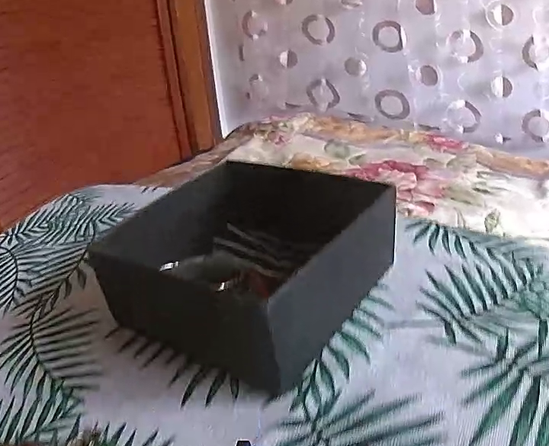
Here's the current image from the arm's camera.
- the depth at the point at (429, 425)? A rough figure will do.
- 180 mm
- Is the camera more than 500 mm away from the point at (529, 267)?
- No
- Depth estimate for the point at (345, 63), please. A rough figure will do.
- 2063 mm
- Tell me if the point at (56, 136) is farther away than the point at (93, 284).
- Yes
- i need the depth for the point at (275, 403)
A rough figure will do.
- 204 mm
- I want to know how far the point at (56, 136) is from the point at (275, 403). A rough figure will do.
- 1019 mm
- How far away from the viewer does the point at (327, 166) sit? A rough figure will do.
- 1239 mm
